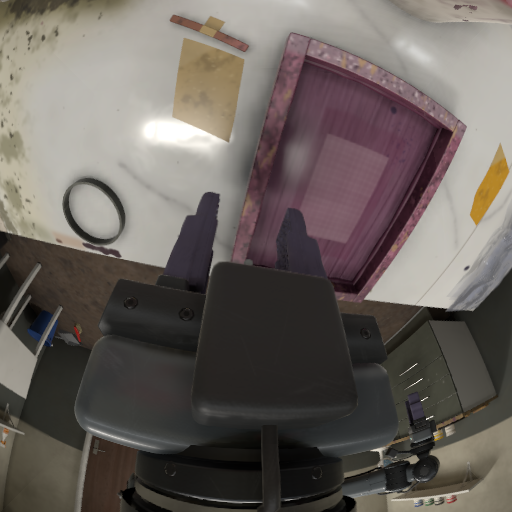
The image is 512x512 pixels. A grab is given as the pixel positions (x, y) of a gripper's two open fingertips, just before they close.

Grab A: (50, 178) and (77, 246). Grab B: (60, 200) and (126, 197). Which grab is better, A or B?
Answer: B

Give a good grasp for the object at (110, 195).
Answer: [[66, 180], [122, 241]]

